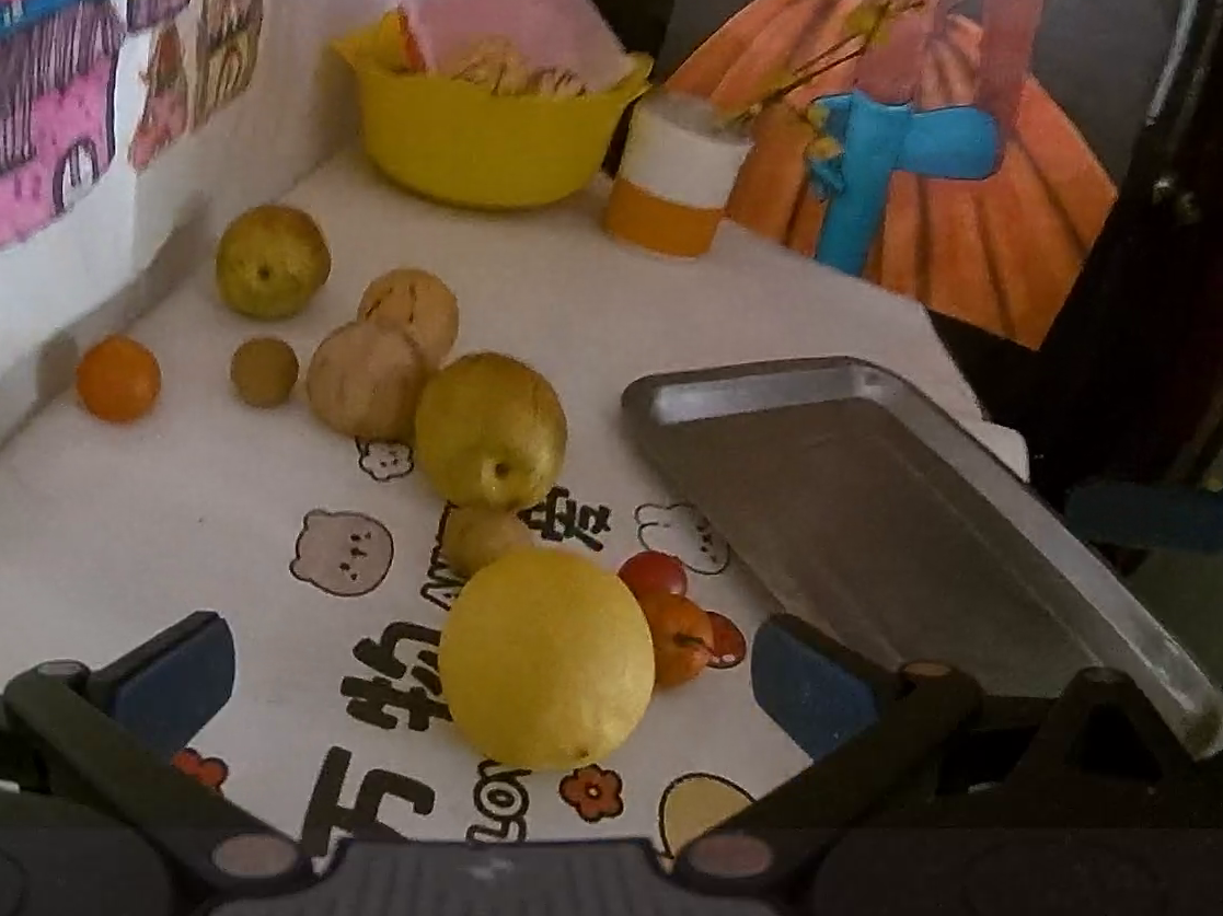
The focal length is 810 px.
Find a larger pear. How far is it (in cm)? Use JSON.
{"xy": [493, 428], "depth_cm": 26.3}
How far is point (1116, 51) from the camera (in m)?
0.657
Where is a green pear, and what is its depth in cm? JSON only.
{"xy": [270, 262], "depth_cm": 33.4}
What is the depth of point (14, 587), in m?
0.210
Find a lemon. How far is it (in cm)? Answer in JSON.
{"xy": [547, 672], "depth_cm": 18.6}
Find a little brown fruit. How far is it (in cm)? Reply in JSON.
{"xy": [265, 373], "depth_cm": 30.4}
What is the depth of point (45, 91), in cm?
20.9
